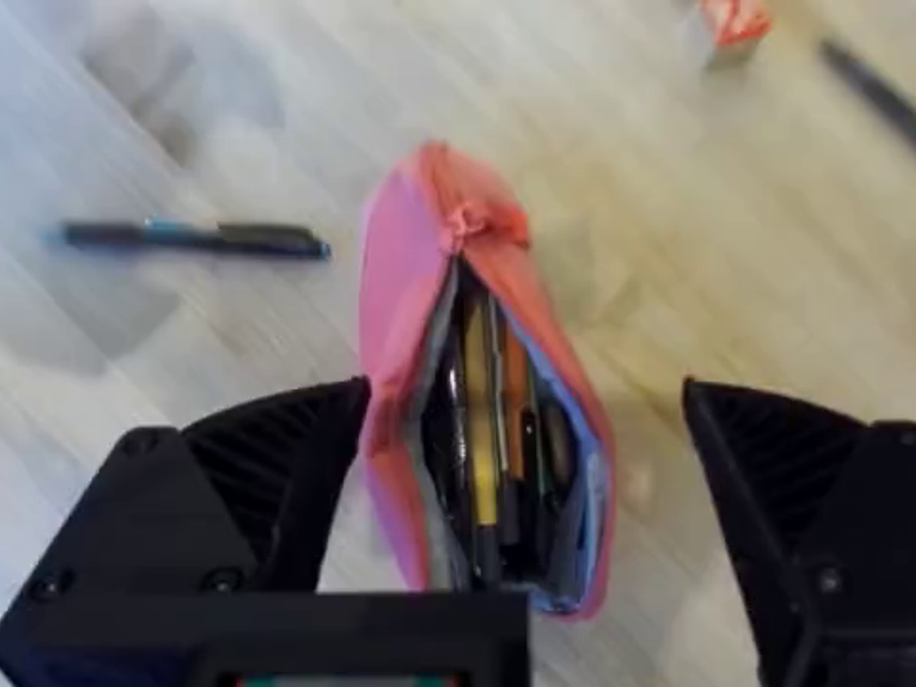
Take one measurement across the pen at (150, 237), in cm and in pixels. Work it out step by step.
Real size ≈ 14.6 cm
Opposite edges: (46, 234), (327, 243)
Size in pixels = √((327 - 46)² + (243 - 234)²) = 281 px
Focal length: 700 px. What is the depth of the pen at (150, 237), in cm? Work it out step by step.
Depth = focal length · real size / size in pixels = 700 · 14.6 / 281 = 36.4 cm
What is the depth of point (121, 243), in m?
0.36
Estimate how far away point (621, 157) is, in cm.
38.3
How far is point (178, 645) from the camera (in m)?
0.10
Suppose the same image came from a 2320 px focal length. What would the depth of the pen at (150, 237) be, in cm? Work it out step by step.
Depth = focal length · real size / size in pixels = 2320 · 14.6 / 281 = 120.5 cm
